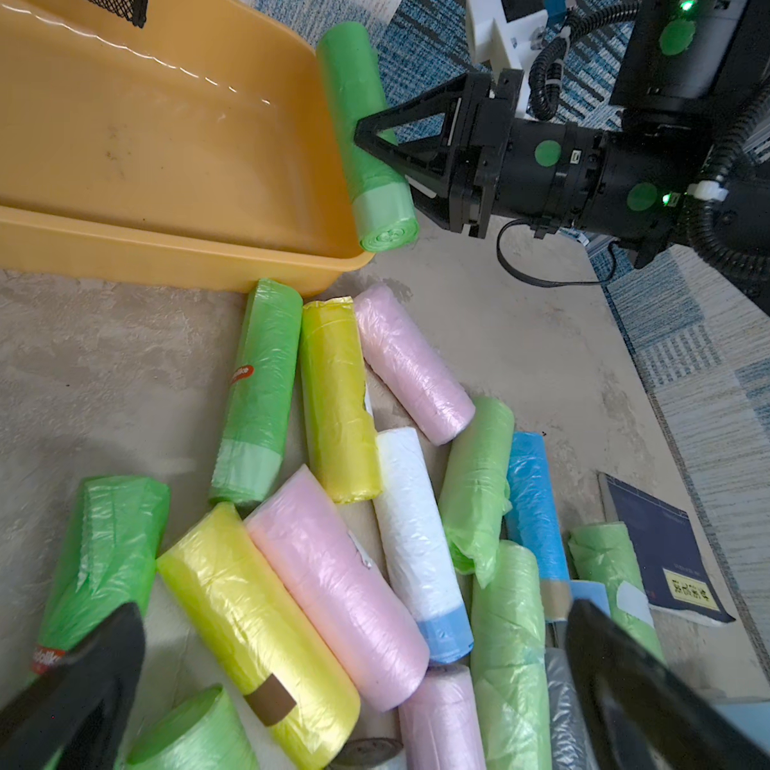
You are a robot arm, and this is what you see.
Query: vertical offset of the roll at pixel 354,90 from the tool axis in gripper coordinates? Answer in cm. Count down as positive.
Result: -11.8
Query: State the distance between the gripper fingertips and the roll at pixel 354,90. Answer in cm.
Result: 31.5
